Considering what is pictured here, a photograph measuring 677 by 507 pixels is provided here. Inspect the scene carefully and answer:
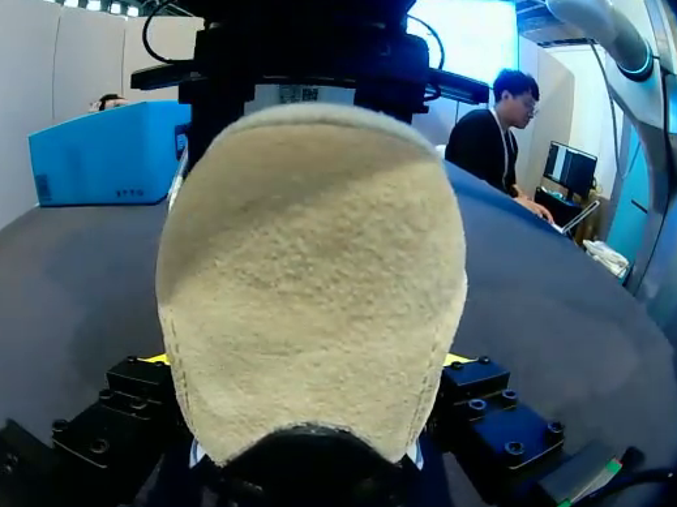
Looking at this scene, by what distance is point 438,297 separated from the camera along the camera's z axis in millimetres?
56

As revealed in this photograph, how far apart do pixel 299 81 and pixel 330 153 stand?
46 mm

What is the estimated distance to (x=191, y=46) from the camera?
1772mm

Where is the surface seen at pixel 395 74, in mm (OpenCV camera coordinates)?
(20, -58, 75)

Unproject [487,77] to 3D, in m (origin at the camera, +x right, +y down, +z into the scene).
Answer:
(0.962, -1.064, 1.273)

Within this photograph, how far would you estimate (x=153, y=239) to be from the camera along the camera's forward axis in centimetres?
23.0

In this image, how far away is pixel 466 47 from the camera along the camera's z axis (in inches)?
49.27

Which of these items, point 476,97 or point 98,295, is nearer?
point 476,97

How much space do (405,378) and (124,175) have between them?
397 millimetres

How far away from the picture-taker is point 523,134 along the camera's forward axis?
1.838 meters

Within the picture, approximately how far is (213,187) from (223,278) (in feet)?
0.059

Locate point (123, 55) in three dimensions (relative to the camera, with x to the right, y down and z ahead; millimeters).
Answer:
(-1782, -1689, 1323)

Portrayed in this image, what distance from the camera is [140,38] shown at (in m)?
1.351

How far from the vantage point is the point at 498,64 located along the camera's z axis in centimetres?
117.7

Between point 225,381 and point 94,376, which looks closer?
point 225,381

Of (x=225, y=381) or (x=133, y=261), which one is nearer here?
(x=225, y=381)

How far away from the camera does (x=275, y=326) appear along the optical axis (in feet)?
0.164

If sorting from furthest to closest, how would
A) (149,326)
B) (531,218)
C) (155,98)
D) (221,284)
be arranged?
1. (155,98)
2. (531,218)
3. (149,326)
4. (221,284)

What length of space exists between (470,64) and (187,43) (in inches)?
95.46

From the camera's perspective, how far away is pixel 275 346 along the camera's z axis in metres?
0.050

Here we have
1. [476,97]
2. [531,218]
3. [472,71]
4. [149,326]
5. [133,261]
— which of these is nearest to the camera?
[476,97]

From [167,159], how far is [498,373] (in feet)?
1.383

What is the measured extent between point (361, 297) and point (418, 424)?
0.038 metres
